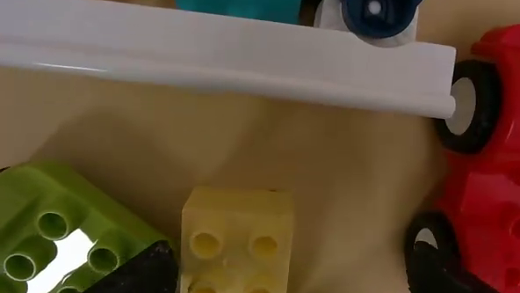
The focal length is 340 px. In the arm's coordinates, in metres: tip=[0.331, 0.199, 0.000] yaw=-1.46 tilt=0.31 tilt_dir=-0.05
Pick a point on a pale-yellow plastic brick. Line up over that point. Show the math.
Pale-yellow plastic brick: at (237, 231)
Where the gripper would land: (289, 250)
Gap right in the image ≈ -0.015 m
Gap up in the image ≈ 0.007 m
Image right, in the arm's axes = (cos(yaw), sin(yaw)) = (cos(-1.46), sin(-1.46)) = (0.111, -0.994)
Image up, in the arm's axes = (-sin(yaw), cos(yaw)) = (0.994, 0.111)
Move = gap right * image right + gap up * image up = -0.015 * (0.111, -0.994) + 0.007 * (0.994, 0.111) = (0.005, 0.016) m
Target = tip + move = (0.331, 0.199) + (0.005, 0.016) = (0.336, 0.215) m
Distance to move = sqrt(0.005^2 + 0.016^2) = 0.017 m
Lined up already (within 0.02 m)? 0.017 < 0.02, so yes
